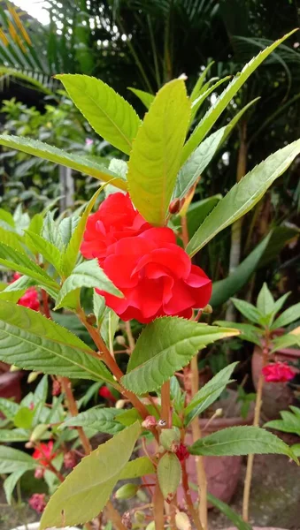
**Question:** If you stretched a string from the green leaf near <159, 152> straight to the plant stalk near <255, 424>, how long would it be?
A: 229 mm
B: 453 mm
**Answer:** B

**Question:** In this picture, how far from the camera is the green leaf near <159, 152>?
A: 166 mm
B: 338 mm
**Answer:** B

**Question:** Compute the depth of the spot at pixel <150, 218> in camera coordinates.
A: 371 mm
B: 171 mm
C: 808 mm
D: 79 mm
**Answer:** A

**Question:** what is distance between the red flower near <154, 277> and the spot at pixel <150, 218>
A: 80 mm
B: 41 mm
**Answer:** B

